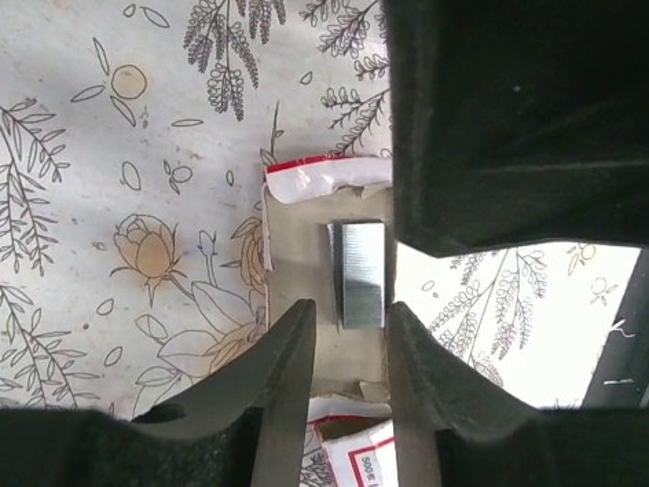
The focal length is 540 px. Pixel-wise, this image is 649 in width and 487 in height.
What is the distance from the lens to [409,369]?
0.310ft

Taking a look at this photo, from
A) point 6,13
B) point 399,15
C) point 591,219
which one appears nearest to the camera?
point 399,15

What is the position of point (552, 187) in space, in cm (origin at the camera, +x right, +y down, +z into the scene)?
(3.2, -0.8, 7.2)

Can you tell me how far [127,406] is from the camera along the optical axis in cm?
16.9

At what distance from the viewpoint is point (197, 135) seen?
15.4 centimetres

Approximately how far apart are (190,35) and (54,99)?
0.134ft

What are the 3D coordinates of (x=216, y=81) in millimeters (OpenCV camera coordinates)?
(-30, -45, 152)

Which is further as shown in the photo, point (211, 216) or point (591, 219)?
point (211, 216)

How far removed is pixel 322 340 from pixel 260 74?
0.08m

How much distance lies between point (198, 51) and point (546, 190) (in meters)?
0.11

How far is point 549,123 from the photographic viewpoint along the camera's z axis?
5.9cm

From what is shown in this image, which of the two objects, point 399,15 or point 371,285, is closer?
point 399,15

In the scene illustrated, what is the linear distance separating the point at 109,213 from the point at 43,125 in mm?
29

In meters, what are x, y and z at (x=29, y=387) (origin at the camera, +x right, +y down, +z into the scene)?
(-0.088, 0.043, 0.165)

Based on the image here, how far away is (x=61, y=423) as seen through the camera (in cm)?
3.5

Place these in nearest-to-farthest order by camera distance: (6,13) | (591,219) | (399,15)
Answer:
(399,15) < (591,219) < (6,13)

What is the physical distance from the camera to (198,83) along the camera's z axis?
0.15 m

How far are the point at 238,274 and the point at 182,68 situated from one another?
6.1cm

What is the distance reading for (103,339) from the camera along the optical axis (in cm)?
16.4

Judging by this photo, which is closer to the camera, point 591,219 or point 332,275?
point 591,219

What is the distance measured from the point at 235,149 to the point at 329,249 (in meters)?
0.04

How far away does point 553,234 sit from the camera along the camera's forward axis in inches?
3.19

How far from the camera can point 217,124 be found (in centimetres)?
15.4
